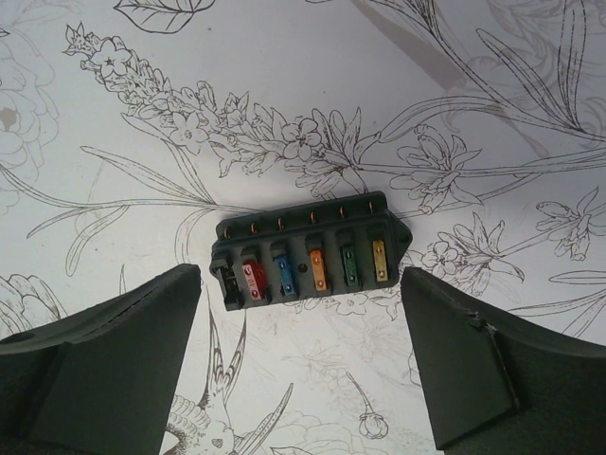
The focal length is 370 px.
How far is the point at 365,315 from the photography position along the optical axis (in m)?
0.222

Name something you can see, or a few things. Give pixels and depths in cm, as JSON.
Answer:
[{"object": "fuse box", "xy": [308, 262], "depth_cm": 18.5}]

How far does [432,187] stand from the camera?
0.644 feet

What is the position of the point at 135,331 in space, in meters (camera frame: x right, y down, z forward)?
(-0.043, 0.026, 0.094)

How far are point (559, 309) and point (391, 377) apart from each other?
10.4 cm

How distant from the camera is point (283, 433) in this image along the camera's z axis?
0.832 feet

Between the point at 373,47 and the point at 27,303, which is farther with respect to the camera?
the point at 27,303

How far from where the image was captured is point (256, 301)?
0.191m

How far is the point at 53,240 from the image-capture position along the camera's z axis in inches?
9.02

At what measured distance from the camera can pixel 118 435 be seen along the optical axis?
0.288 feet

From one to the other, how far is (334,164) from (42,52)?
0.550 feet

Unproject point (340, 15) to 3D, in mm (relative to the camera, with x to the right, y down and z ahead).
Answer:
(17, -103, 178)

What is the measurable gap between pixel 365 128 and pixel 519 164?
80mm

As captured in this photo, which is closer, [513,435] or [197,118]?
[513,435]

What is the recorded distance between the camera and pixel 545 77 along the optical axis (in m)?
0.176

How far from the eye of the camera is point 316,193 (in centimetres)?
20.4

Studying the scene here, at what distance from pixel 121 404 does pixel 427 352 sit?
3.56 inches

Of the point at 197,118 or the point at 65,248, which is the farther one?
the point at 65,248
